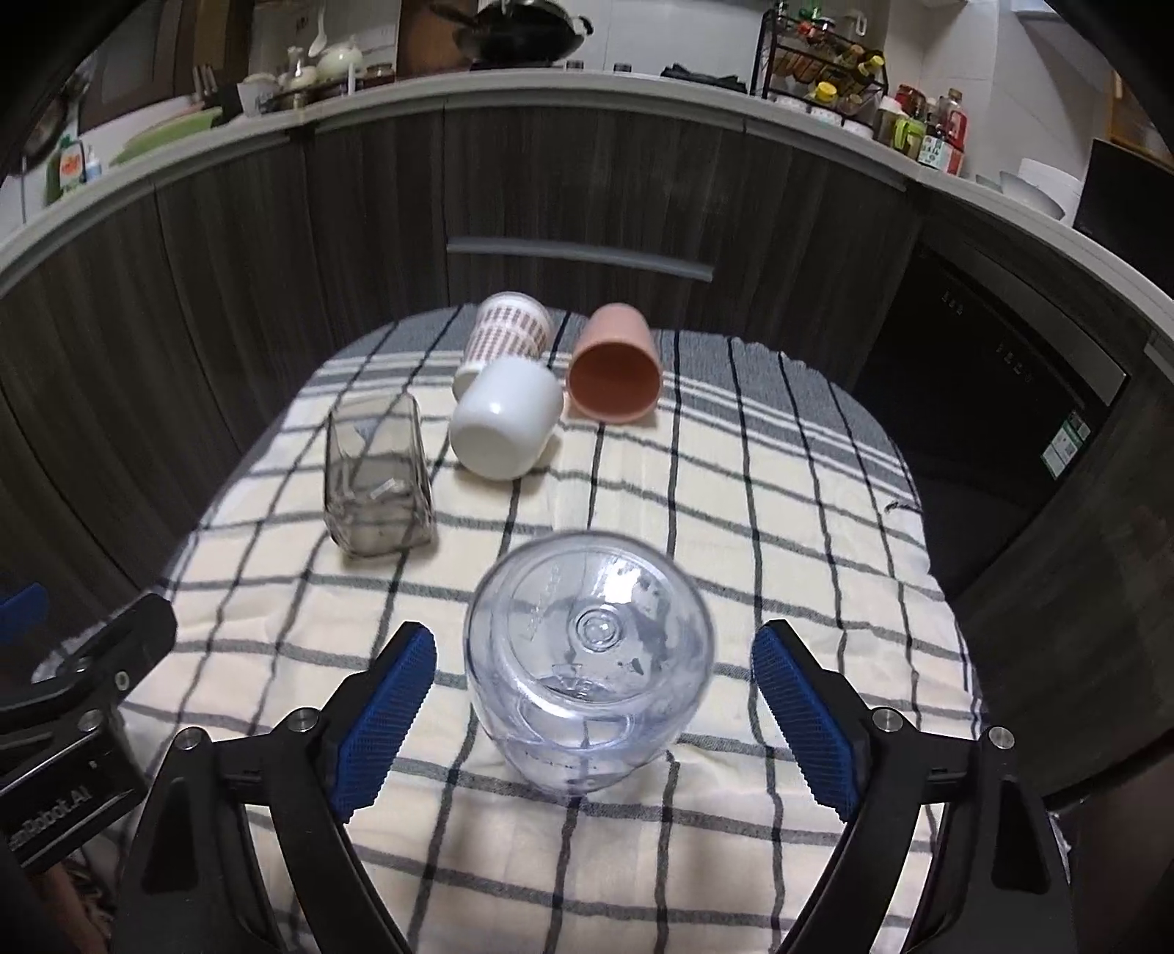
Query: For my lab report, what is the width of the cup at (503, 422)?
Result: 2.5 inches
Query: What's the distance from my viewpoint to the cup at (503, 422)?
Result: 10.7 inches
